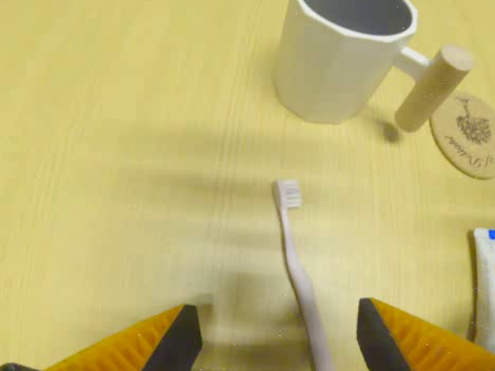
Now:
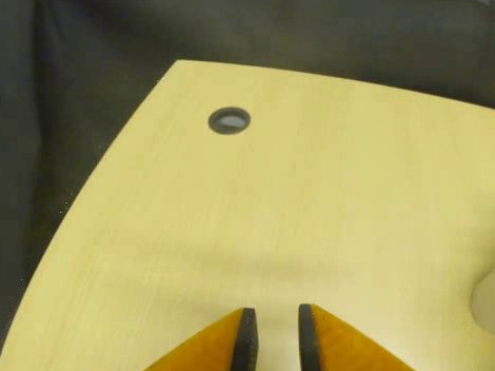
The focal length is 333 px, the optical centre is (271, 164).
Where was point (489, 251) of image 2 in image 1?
hidden
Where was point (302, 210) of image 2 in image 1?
[115, 16]
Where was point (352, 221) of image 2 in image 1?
[157, 21]
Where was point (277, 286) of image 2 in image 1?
[74, 75]
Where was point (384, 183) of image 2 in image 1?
out of view
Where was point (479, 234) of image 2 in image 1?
hidden
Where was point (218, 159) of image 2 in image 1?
out of view
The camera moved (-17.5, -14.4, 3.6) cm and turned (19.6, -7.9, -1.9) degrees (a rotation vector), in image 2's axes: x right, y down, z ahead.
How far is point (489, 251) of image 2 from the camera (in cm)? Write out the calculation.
In image 1: hidden, so can't triangulate
Depth ≈ 34.9 cm
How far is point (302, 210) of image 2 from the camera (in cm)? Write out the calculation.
In image 1: (115, 16)
Lens distortion: too large to triangulate
Depth ≈ 38.9 cm
